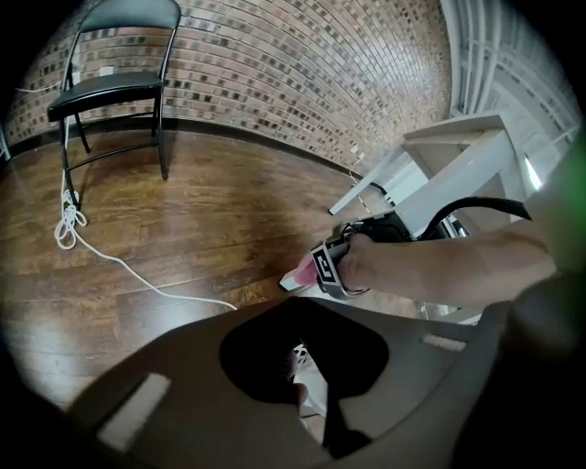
(1) What's the 3D distance point (283, 134) to point (356, 131)?
Solution: about 901 mm
(2) I need the depth offset of point (416, 168) relative to point (349, 119), please.
Solution: about 1244 mm
(3) Answer this for the image: point (283, 134) closer to the camera than point (343, 135)? Reply YES or NO.
Solution: YES
(4) Depth of point (356, 131) minus depth of point (272, 249)?
Solution: about 707 mm
(5) Estimate how far point (349, 119) lies from point (416, 168) in the physical scene.
Solution: about 2536 mm
(6) If I'm looking through this camera, how far away is point (340, 256)?
Solution: about 179 mm
(7) What is the true 3D distance from point (340, 256) to point (343, 135)?
Solution: about 1655 mm
